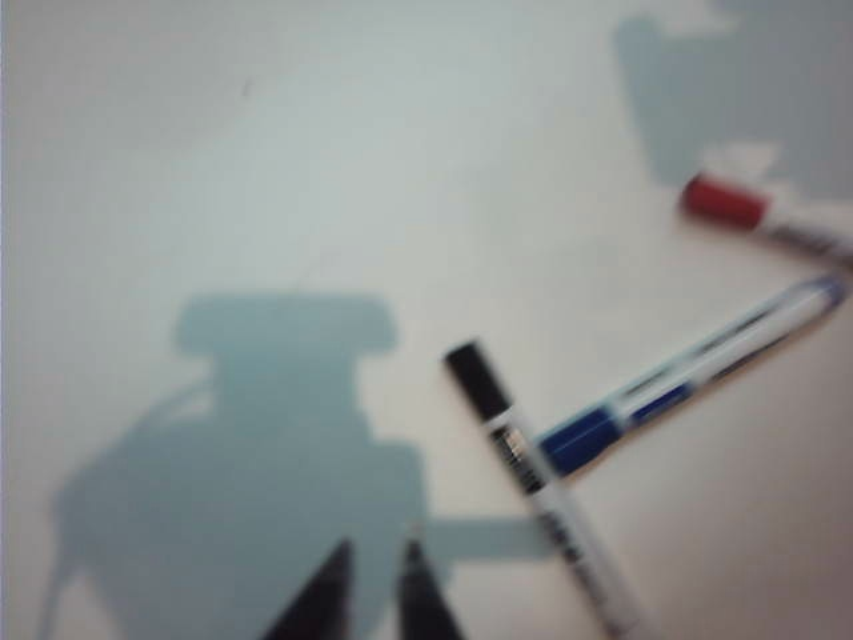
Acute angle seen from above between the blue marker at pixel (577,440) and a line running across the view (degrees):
30
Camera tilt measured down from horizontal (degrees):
80
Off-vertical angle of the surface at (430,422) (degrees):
90
